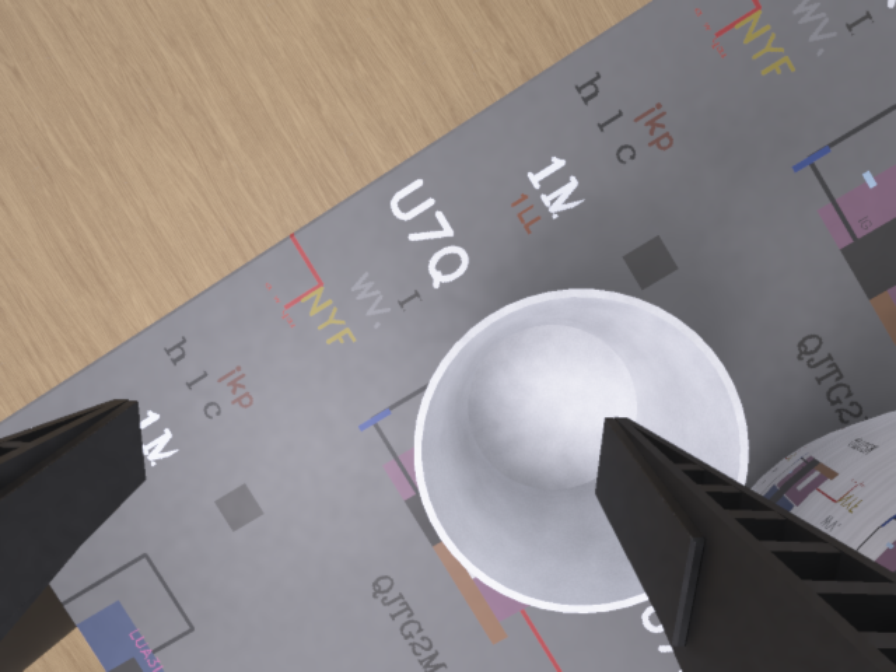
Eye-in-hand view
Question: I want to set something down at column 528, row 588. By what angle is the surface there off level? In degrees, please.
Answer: 81 deg

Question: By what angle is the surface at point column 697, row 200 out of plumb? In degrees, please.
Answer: 90 deg

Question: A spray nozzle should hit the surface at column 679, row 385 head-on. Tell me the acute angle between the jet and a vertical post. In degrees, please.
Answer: 80 deg

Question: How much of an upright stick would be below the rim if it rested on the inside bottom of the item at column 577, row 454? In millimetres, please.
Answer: 71 mm

